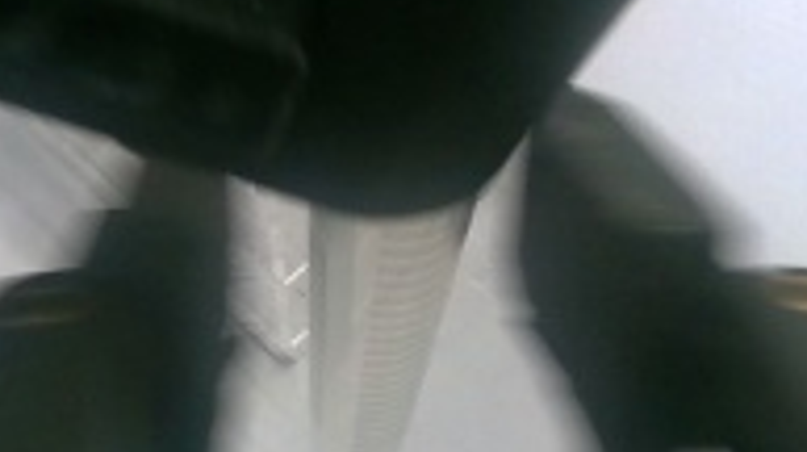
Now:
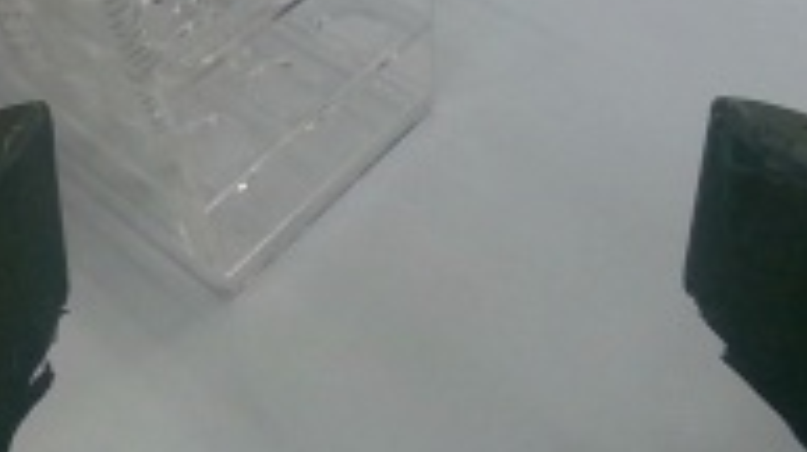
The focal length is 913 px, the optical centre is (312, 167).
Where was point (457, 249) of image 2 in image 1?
[527, 333]
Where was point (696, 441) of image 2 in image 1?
out of view
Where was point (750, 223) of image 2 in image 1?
on the gripper
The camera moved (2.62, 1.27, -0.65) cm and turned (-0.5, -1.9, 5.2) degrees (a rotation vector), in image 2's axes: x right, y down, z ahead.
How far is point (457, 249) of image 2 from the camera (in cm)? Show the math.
Match in image 1: (527, 333)
Lens distortion: small
Corrected for the turn = (527, 333) rotated by (0.5, 1.9, -5.2) degrees = (573, 305)
Parallax in x = 573 - 457 = 116 px
Pixels from centre = 573 - 312 = 261 px
Depth = (focal length × move right - pixels from centre × move ahead) / parallax = (913 × 2.62 - 261 × (-0.65)) / 116 = (2392.06 - (-169.65)) / 116 = 2561.71 / 116 = 22.1 cm
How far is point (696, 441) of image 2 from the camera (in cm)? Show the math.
Match in image 1: out of view, so can't triangulate
Estimated depth ≈ 18.7 cm
